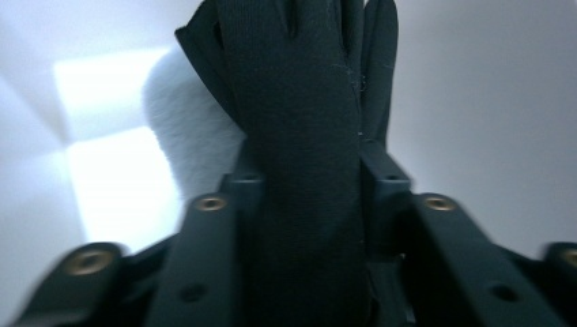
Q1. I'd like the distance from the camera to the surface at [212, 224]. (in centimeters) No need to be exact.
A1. Maybe 7 cm.

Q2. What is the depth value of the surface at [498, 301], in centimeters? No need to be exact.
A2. It's 5 cm away.

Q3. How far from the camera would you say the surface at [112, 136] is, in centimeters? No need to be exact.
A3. 20 cm from the camera.

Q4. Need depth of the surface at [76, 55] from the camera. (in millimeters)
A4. Looks like 198 mm.

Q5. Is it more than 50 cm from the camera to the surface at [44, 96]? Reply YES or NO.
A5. NO.

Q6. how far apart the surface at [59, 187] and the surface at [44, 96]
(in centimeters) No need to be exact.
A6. It's about 6 cm.

